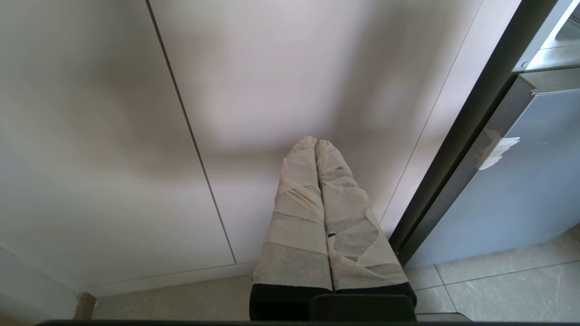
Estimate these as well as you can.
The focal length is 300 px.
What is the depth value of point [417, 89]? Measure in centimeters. 53.8 centimetres
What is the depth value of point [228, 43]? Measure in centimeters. 40.0 centimetres
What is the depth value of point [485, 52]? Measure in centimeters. 50.8 centimetres
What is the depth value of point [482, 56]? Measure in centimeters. 51.4 centimetres
